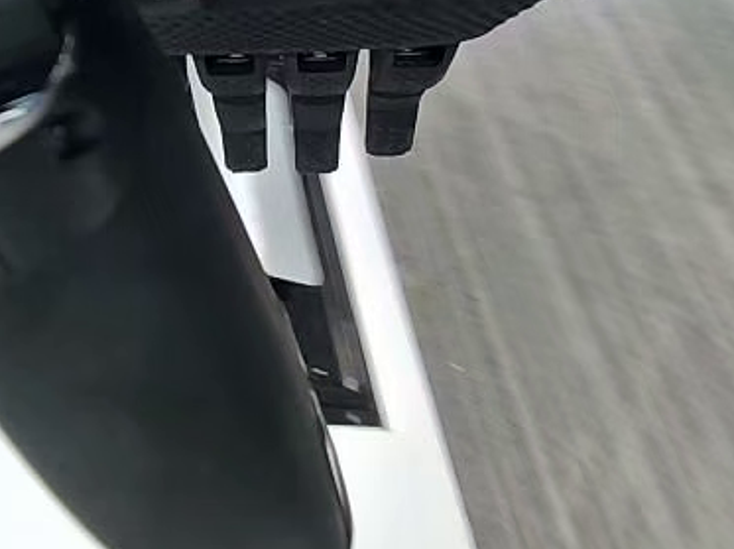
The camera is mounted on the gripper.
Which object has the greater depth, pixel (414, 268) or pixel (20, 443)? Answer in JSON.
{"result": "pixel (414, 268)"}
Checking: how far is pixel (626, 136) from my camera right now? In centimetres, please. Answer in JSON.
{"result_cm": 73.3}
is pixel (402, 435) further away than 90 cm from cam
Answer in JSON.
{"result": false}
I need the depth offset of pixel (695, 540) relative to pixel (132, 215), please. In centimetres, please. Answer in JSON.
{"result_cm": 56.6}
Can you measure pixel (132, 215) to pixel (414, 268)? In centimetres, please. Answer in JSON.
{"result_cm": 80.6}
How far from the camera would you say pixel (4, 32) is? In centimetres, please. Answer in JSON.
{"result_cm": 4.4}
